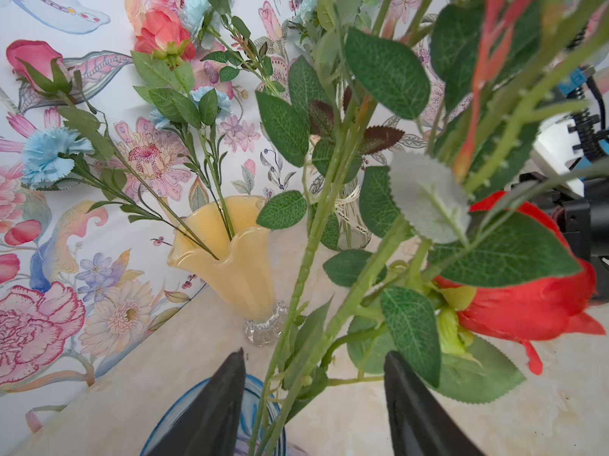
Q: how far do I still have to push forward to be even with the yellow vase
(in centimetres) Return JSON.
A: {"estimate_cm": 20.7}
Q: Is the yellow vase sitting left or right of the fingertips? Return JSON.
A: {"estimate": "left"}
